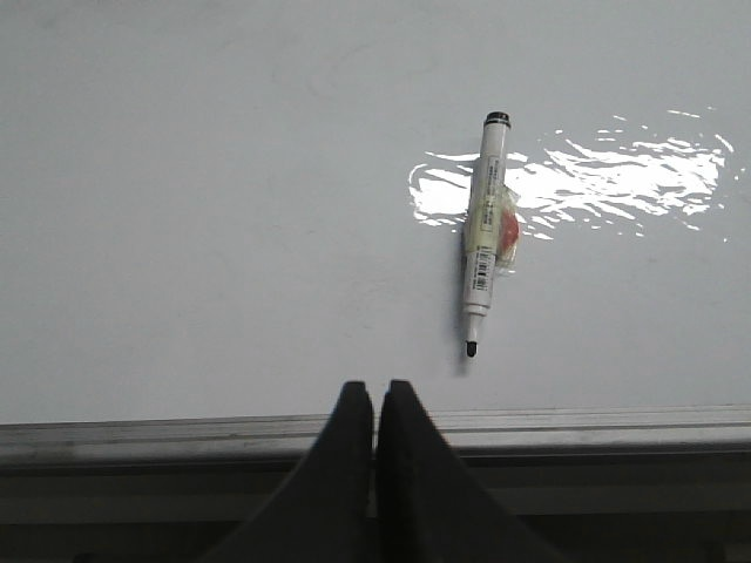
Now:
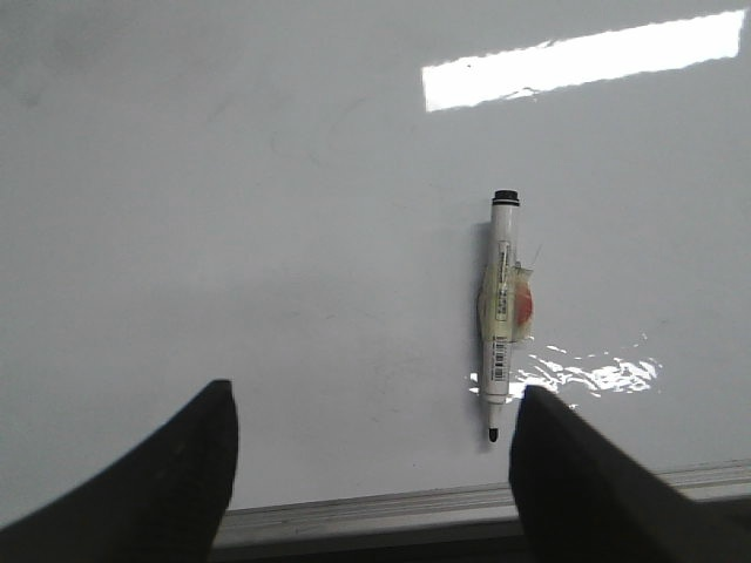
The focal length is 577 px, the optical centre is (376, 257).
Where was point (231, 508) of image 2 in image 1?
[177, 416]
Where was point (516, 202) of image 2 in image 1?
[508, 123]
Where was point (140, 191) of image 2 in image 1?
[136, 105]
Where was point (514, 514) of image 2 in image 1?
[490, 442]
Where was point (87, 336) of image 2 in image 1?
[54, 230]
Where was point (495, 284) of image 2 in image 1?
[483, 196]
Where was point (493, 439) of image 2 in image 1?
[471, 353]
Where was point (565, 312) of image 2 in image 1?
[551, 244]
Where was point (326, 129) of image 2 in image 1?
[327, 67]
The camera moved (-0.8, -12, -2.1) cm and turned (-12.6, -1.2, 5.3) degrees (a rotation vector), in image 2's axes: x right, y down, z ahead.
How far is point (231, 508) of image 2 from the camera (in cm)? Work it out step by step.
In image 1: (177, 416)
Lens distortion: small
Corrected for the turn = (177, 416) rotated by (12.6, 1.2, -5.3) degrees = (207, 301)
Disparity in y = 301 - 508 = -207 px
Pixels from centre = 301 - 257 = 44 px
Depth = (focal length * move down - pixels from centre * move ahead) / disparity = (577 * (-12) - 44 * (-2.1)) / (-207) = (-6924 - (-92.4)) / (-207) = -6831.6 / (-207) = 33.0 cm
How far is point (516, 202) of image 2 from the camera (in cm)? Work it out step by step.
In image 1: (508, 123)
Lens distortion: small
Corrected for the turn = (508, 123) rotated by (12.6, 1.2, -5.3) degrees = (512, -35)
Disparity in y = -35 - 202 = -237 px
Pixels from centre = -35 - 257 = -292 px
Depth = (focal length * move down - pixels from centre * move ahead) / disparity = (577 * (-12) - (-292) * (-2.1)) / (-237) = (-6924 - 613.2) / (-237) = -7537.2 / (-237) = 31.8 cm
